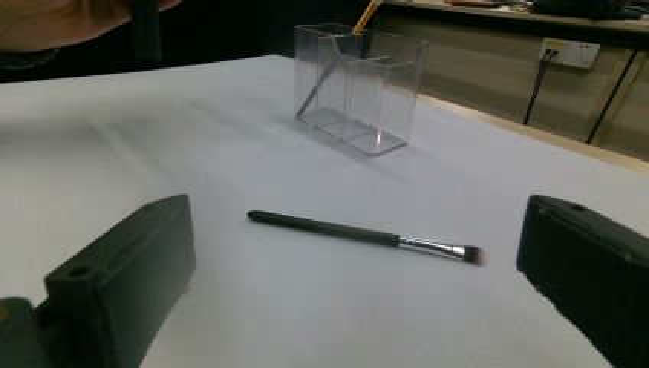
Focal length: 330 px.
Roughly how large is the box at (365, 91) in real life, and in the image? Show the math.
Actual size: about 13.1 cm
Edge pixels: (295, 78), (416, 101)
Apparent size = sqrt((416 - 295)^2 + (101 - 78)^2) = 123 px
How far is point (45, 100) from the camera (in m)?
0.400
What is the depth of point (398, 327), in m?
0.163
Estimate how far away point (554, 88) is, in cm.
125.3
